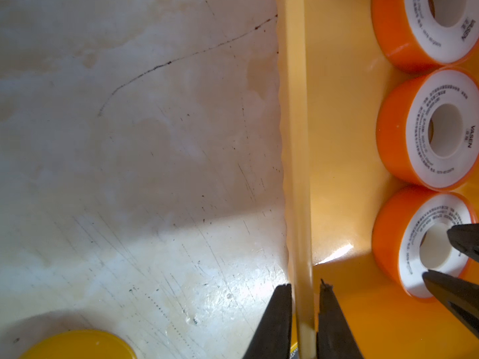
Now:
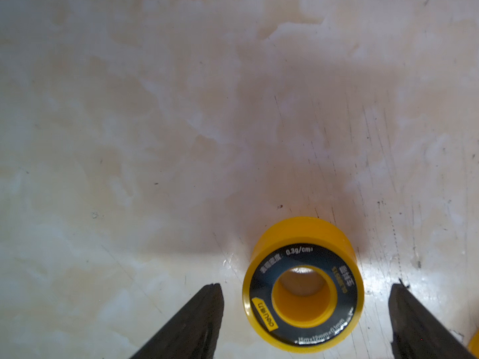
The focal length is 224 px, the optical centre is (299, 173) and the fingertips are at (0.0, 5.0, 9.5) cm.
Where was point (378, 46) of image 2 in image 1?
[66, 162]
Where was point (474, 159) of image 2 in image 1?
[205, 222]
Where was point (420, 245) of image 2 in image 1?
[188, 306]
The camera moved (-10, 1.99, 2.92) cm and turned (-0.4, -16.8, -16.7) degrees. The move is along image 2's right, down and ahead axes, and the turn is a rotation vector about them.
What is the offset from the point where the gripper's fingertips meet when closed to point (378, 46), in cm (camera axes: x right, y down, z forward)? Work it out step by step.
In image 1: (66, 162)
Lens distortion: small
Without the rotation = (66, 162) rotated by (0.4, 16.8, 16.7) degrees = (182, 118)
Shift in x = 182 − 378 = -196 px
Pixels from centre = 182 − 299 = -117 px
Depth = (focal length × move right − pixels from centre × move ahead) / shift = (224 × (-10) − (-117) × 2.92) / (-196) = (-2240 − (-341.64)) / (-196) = -1898.36 / (-196) = 9.7 cm
Right of the camera ≈ 3.4 cm
Down from the camera ≈ -5.2 cm
From the fingertips = (right, down, depth) − fingertips = (3.4, -5.2, 9.7) − (0.0, 5.0, 9.5) = (3.4, -10.2, 0.2) cm
If I closed now, would that point be between the fingertips? no
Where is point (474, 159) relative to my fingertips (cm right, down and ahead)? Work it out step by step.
In image 1: (205, 222)
Lens distortion: small
Without the rotation = (205, 222) rotated by (0.4, 16.8, 16.7) degrees = (266, 199)
Shift in x = 266 − 474 = -208 px
Pixels from centre = 266 − 299 = -33 px
Depth = (focal length × move right − pixels from centre × move ahead) / shift = (224 × (-10) − (-33) × 2.92) / (-208) = (-2240 − (-96.36)) / (-208) = -2143.64 / (-208) = 10.3 cm
Right of the camera = (x − centre x) × depth / focal length = (474 − 299) × 10.3 / 224 = 8.0 cm
Down from the camera = (y − centre y) × depth / focal length = (159 − 173) × 10.3 / 224 = -0.6 cm
From the fingertips = (right, down, depth) − fingertips = (8.0, -0.6, 10.3) − (0.0, 5.0, 9.5) = (8.0, -5.6, 0.8) cm
If I closed now, would that point be between the fingertips? no
